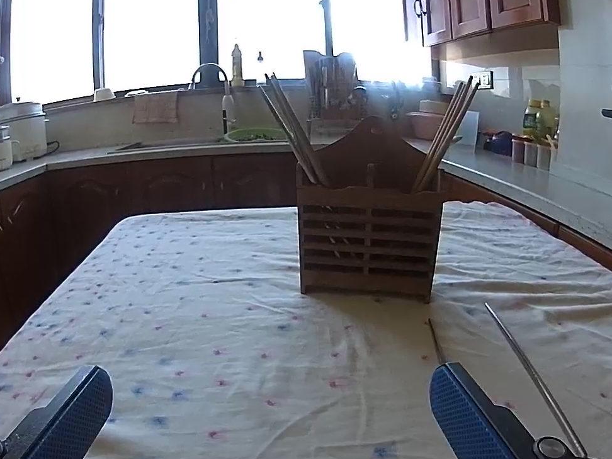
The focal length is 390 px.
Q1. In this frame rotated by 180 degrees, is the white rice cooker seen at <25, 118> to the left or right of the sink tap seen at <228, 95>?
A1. Right.

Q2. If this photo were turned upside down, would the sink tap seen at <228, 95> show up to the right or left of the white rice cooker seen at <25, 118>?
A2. Left.

